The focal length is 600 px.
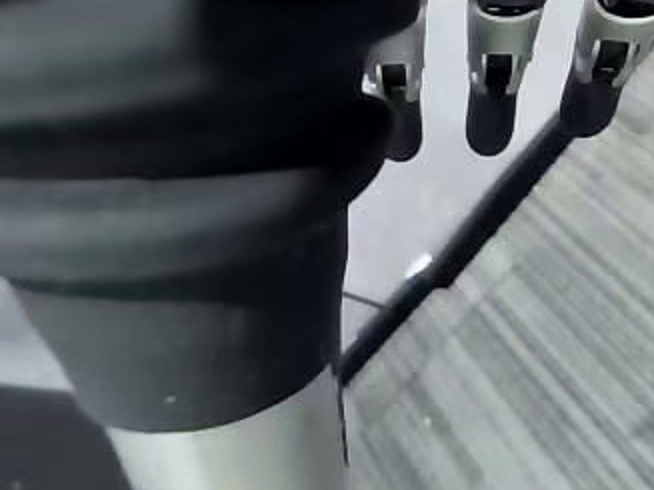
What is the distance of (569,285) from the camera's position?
676mm

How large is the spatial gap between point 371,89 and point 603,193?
0.635 metres

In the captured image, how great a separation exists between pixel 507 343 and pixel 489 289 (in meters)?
0.075

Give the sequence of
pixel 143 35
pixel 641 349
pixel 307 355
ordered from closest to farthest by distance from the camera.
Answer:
pixel 143 35 → pixel 307 355 → pixel 641 349

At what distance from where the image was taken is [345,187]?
6.1 cm

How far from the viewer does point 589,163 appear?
703 millimetres

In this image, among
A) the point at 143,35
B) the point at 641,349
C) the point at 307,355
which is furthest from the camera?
the point at 641,349

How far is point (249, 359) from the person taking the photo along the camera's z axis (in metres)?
0.065

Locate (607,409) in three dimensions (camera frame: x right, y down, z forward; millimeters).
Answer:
(298, 175, 606)

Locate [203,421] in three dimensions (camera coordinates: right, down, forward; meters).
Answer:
(-0.014, 0.020, 0.069)

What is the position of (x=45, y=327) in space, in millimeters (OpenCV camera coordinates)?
(-29, 9, 67)

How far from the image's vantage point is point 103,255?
0.188ft

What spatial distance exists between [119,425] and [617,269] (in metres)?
0.669

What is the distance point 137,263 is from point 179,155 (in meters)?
0.011

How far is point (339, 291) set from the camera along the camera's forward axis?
73mm

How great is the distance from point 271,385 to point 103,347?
18 millimetres

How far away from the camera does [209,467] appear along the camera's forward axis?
0.237ft

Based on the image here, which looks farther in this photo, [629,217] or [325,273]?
[629,217]

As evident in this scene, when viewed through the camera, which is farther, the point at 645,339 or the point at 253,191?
the point at 645,339

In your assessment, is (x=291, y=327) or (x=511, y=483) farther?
(x=511, y=483)

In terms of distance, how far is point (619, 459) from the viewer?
58.3 centimetres

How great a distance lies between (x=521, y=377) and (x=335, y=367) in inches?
26.22

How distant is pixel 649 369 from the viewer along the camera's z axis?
1.932ft
